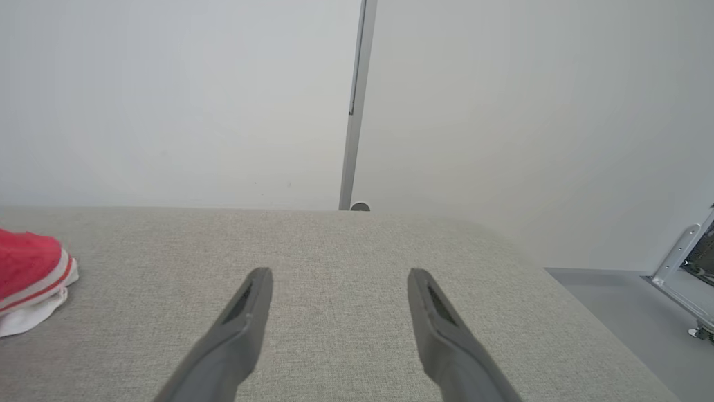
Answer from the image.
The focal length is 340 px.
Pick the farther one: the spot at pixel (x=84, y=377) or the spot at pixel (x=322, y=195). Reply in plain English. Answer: Ranking the spot at pixel (x=84, y=377) and the spot at pixel (x=322, y=195) by depth, the farther comes out as the spot at pixel (x=322, y=195).
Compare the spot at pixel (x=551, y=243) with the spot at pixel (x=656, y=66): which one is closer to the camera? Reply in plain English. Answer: The nearer to the camera, of the spot at pixel (x=551, y=243) and the spot at pixel (x=656, y=66), is the spot at pixel (x=656, y=66).
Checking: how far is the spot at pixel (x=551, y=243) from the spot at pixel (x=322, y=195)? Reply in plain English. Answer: Measured in 3D, the distance from the spot at pixel (x=551, y=243) to the spot at pixel (x=322, y=195) is 576 mm.
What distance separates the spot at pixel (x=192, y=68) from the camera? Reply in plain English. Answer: The camera sees the spot at pixel (x=192, y=68) at a depth of 535 mm.
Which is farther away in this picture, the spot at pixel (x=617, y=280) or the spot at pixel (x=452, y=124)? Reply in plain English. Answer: Of the spot at pixel (x=617, y=280) and the spot at pixel (x=452, y=124), the one farther from the camera is the spot at pixel (x=617, y=280).
